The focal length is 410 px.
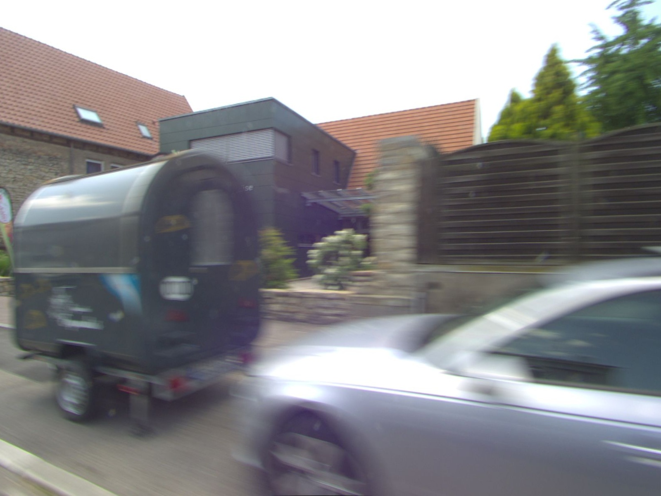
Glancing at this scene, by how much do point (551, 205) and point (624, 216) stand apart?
2.83ft

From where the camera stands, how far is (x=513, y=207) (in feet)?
20.0

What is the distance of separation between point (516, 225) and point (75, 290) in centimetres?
562

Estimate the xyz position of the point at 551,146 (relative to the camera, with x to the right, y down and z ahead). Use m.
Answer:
(3.12, -1.38, 5.85)

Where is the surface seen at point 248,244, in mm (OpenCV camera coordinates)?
(-875, -34, 4289)

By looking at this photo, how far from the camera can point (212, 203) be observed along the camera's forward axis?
384cm

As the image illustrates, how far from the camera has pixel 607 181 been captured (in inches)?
219

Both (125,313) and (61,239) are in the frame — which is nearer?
(125,313)

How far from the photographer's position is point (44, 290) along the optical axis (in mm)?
3818

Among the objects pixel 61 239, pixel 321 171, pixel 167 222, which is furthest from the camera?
pixel 321 171

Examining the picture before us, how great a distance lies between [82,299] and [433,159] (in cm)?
603

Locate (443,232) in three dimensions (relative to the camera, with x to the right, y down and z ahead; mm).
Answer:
(1799, -231, 6500)

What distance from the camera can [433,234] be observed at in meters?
6.53

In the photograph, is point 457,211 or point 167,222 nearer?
point 167,222

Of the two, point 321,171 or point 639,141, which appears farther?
point 321,171

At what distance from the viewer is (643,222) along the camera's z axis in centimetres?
542

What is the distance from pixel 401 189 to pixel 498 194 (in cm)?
147

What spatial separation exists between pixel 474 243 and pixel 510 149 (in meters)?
1.41

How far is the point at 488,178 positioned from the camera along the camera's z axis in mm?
6184

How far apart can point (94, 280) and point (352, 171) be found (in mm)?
22413

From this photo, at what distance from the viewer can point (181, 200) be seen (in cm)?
349

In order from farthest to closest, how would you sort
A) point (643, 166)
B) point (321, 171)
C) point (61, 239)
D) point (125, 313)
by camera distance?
point (321, 171) → point (643, 166) → point (61, 239) → point (125, 313)

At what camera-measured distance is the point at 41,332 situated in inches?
151
